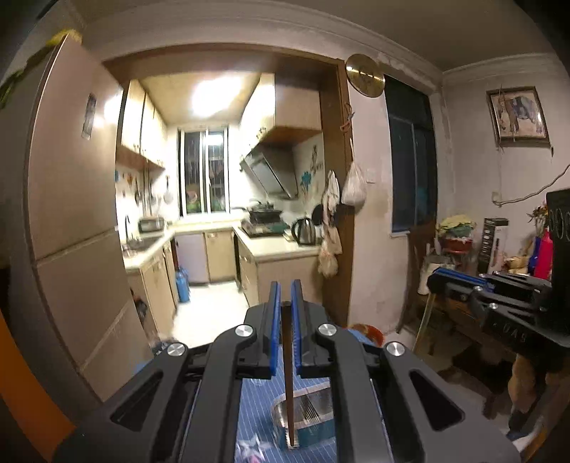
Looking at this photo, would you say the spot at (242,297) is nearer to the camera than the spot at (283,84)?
Nope.
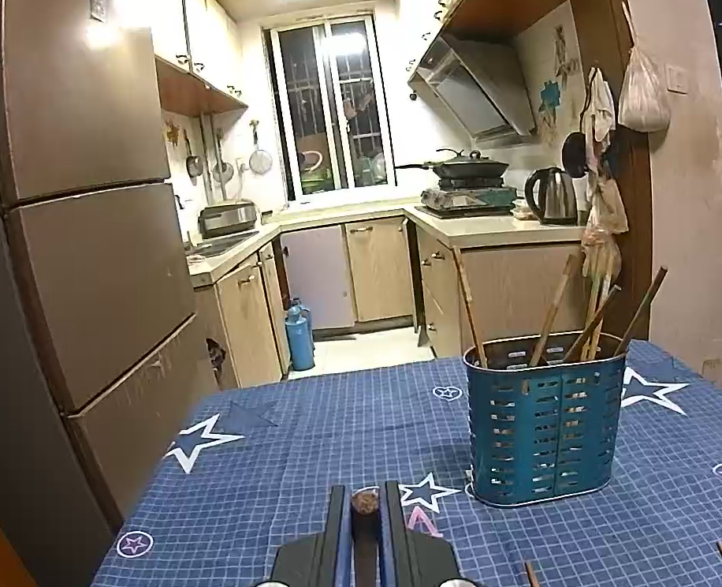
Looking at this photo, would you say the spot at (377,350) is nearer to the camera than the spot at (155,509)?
Nope.
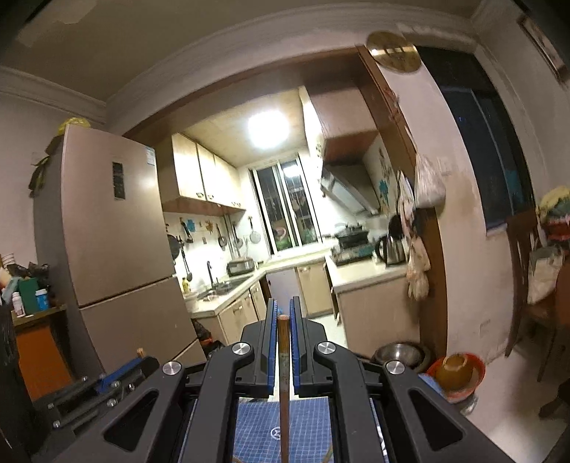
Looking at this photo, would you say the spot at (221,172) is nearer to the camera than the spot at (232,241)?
Yep.
